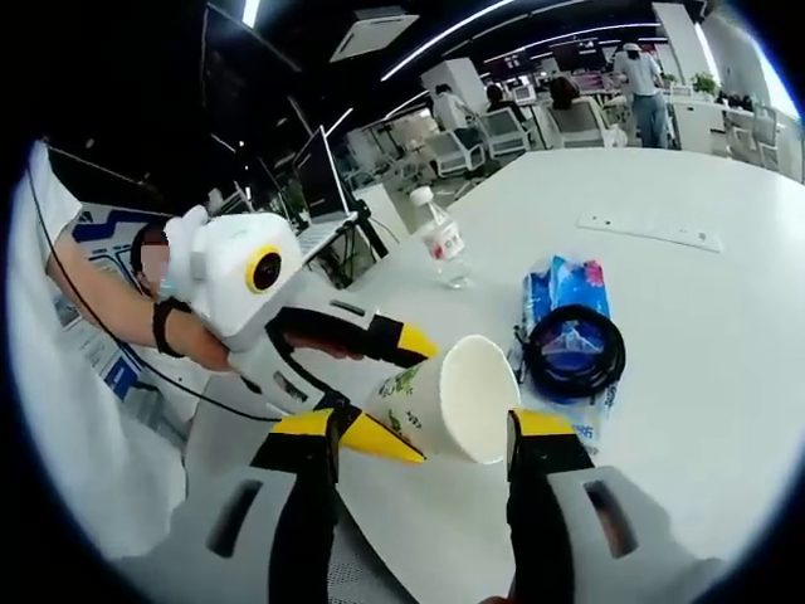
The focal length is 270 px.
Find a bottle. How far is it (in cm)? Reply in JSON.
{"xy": [440, 232], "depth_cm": 38.8}
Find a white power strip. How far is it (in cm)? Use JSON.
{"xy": [633, 229], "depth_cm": 33.4}
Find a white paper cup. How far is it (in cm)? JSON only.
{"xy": [448, 403], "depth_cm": 11.1}
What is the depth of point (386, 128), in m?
4.732
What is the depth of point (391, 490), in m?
0.222
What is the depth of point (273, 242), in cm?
12.4
